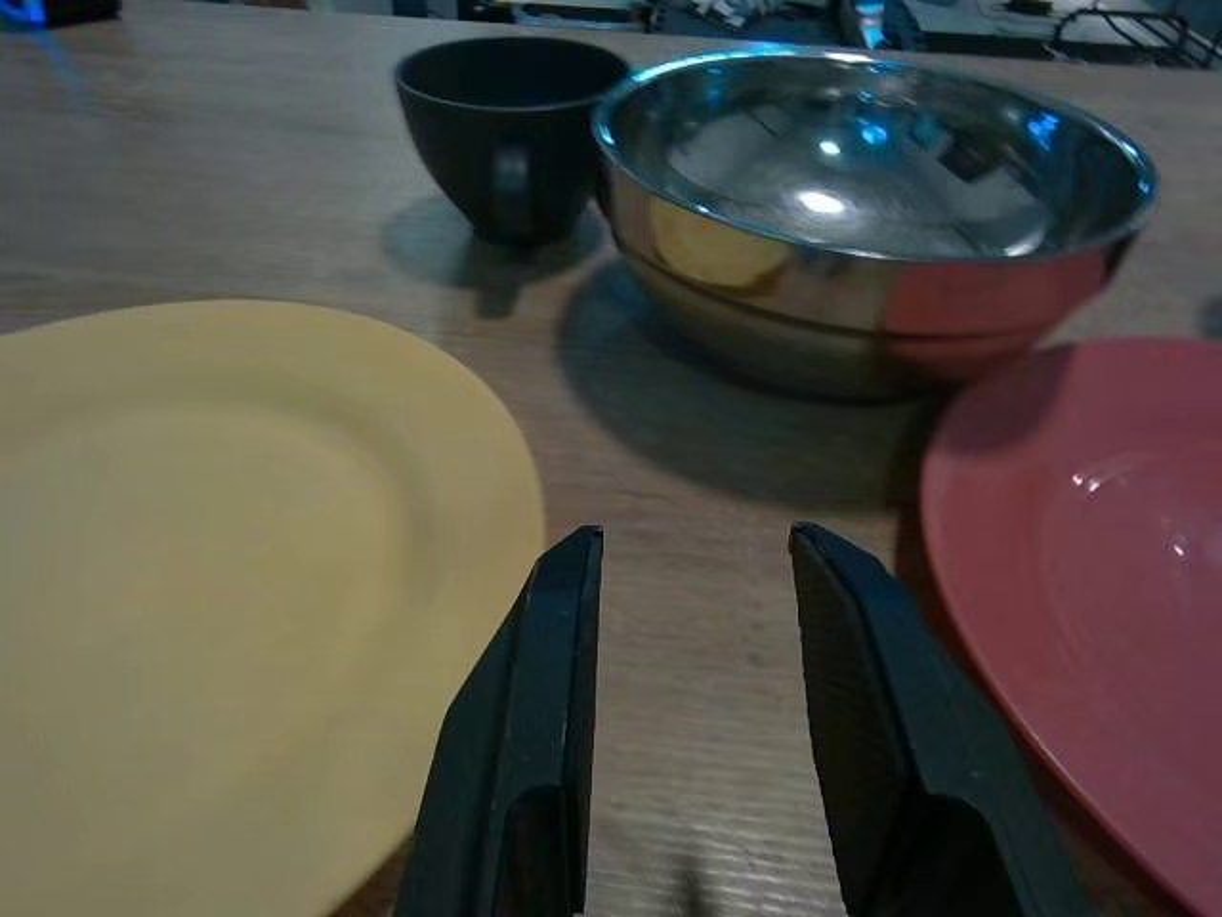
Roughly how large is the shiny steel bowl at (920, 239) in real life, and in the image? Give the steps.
Physical size ≈ 13.9 cm
Opposite edges: (609, 178), (1109, 276)
Apparent size = √((1109 - 609)² + (276 - 178)²) = 510 px
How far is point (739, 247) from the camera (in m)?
0.208
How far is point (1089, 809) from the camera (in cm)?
13.6
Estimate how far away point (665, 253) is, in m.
0.228
